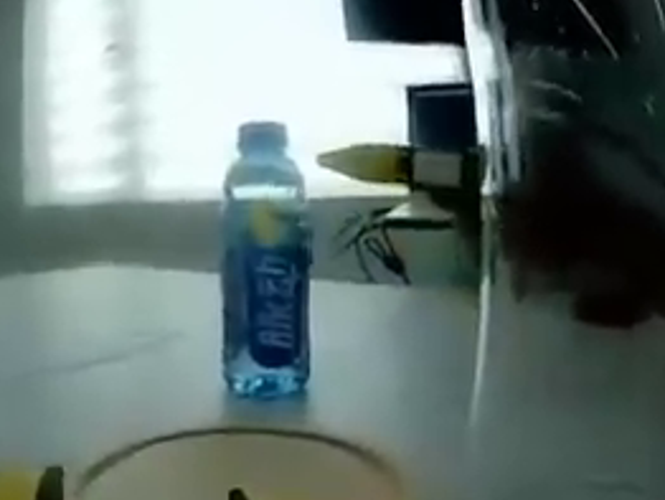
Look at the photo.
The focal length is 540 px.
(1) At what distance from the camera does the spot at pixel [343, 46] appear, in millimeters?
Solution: 1505 mm
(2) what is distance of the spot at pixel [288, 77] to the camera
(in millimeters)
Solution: 1586 mm
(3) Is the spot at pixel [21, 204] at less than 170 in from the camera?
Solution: yes
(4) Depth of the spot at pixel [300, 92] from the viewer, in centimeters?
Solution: 157.3 cm
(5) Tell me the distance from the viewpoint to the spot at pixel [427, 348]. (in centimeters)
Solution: 56.7 cm
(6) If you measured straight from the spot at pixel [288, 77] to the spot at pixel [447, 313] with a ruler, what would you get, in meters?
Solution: 1.071 m
